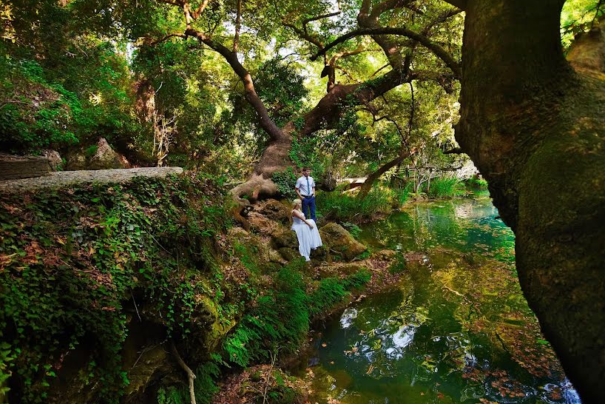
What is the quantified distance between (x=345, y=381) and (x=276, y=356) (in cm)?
112

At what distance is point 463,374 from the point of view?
15.2ft

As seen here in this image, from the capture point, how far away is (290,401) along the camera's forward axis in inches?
161

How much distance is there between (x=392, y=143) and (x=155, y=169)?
535 inches

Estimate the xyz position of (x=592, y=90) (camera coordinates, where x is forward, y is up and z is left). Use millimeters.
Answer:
(2128, 718, -1864)

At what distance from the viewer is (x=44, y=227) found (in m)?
2.66

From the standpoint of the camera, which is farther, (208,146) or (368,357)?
(208,146)

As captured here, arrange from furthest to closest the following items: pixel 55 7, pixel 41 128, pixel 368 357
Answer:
1. pixel 55 7
2. pixel 41 128
3. pixel 368 357

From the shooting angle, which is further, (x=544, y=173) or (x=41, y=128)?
(x=41, y=128)

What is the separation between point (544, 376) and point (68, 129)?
10.3 meters

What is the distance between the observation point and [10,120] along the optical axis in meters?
5.62

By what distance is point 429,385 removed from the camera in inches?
177

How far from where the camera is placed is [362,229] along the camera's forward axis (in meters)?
13.9

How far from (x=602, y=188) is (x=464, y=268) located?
793 centimetres

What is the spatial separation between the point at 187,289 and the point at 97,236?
3.66 feet

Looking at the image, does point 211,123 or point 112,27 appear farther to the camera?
point 211,123

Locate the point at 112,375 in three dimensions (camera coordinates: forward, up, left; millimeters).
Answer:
(2731, -1524, 1676)

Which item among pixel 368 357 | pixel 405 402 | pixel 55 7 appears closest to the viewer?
pixel 405 402

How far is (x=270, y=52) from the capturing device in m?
15.8

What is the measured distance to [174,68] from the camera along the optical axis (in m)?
11.1

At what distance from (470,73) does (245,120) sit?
13.1m

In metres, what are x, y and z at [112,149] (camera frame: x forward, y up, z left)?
(9.34, 1.56, 5.70)

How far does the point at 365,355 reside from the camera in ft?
17.4
